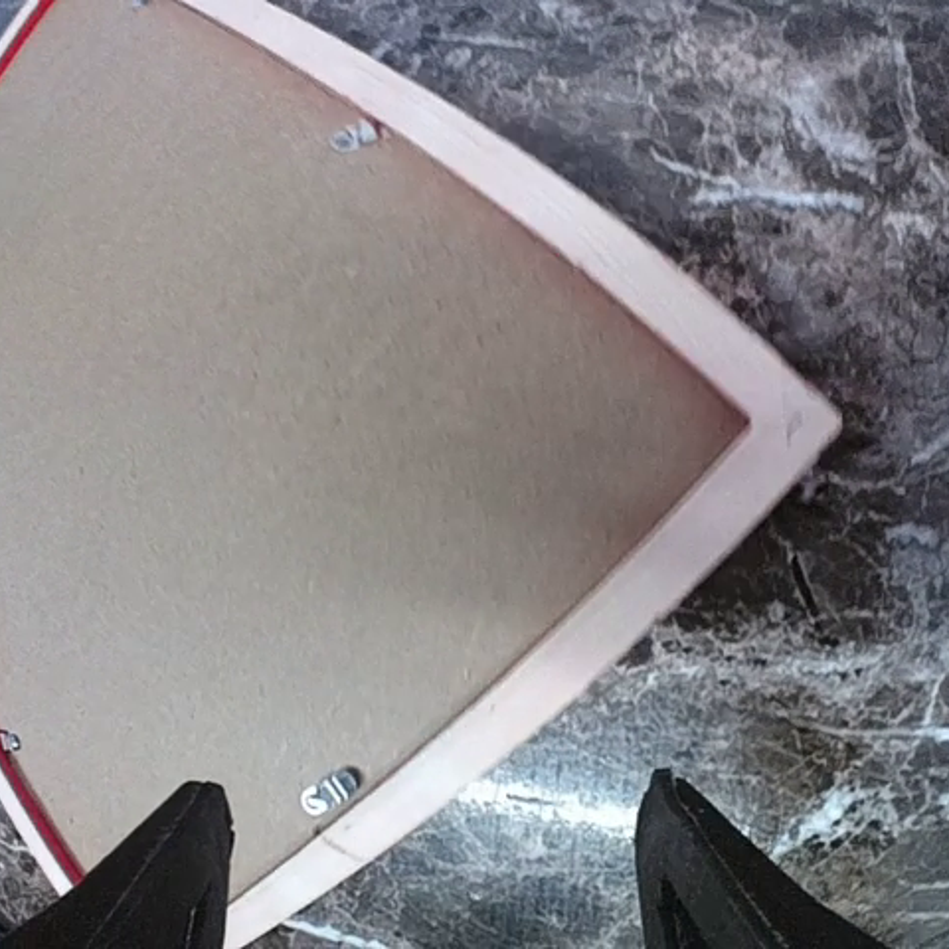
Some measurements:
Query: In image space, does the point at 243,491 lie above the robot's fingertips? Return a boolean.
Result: true
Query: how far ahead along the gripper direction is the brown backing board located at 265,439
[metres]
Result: 0.123
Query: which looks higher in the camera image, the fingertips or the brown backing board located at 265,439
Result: the brown backing board located at 265,439
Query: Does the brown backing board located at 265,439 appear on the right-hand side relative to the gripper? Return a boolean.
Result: false
